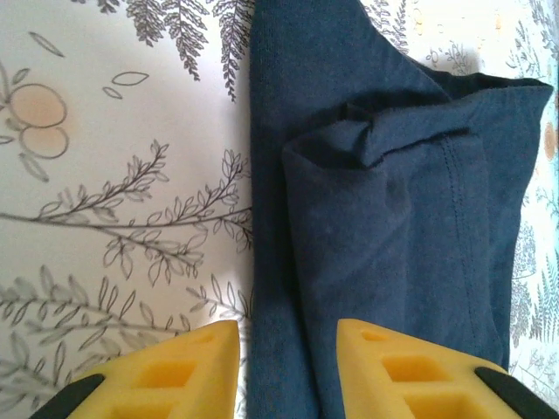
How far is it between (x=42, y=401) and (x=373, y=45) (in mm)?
155

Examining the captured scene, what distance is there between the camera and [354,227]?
0.11 metres

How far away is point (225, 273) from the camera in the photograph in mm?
105

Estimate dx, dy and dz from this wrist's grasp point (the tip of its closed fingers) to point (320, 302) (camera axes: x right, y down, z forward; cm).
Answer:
(1.1, -0.5, 1.5)

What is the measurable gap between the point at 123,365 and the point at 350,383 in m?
0.05

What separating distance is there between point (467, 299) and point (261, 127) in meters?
0.13

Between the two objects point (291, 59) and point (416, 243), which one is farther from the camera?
point (416, 243)

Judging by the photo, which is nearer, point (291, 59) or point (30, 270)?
point (30, 270)

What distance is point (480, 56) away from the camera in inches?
8.97

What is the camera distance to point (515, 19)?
27.1cm

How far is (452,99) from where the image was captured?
166mm

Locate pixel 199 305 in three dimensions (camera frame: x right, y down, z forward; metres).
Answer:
(-0.024, 0.028, 0.099)

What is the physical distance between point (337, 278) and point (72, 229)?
0.08 m

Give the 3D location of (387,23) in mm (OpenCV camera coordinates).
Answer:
(49, -88, 158)

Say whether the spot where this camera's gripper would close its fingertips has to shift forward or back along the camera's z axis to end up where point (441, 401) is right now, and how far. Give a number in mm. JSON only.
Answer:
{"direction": "back", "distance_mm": 35}

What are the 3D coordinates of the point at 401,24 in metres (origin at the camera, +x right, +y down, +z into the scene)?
(0.059, -0.092, 0.166)

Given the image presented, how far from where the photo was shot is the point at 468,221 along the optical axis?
6.30 inches

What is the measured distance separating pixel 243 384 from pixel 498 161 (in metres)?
0.17

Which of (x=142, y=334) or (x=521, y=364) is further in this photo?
(x=521, y=364)

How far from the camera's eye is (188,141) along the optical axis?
9.7 centimetres

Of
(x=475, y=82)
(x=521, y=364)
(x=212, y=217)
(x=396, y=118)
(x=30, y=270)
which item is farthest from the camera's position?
(x=521, y=364)

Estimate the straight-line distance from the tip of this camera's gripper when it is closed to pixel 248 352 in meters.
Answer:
0.02

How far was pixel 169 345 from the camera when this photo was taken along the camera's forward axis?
0.249 feet

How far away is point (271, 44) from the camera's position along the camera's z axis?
0.11m

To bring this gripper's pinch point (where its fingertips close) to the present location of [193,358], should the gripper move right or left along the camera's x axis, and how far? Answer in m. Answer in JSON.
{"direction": "left", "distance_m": 0.021}

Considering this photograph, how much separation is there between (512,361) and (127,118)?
0.33 meters

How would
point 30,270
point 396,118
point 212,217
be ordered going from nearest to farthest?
point 30,270
point 212,217
point 396,118
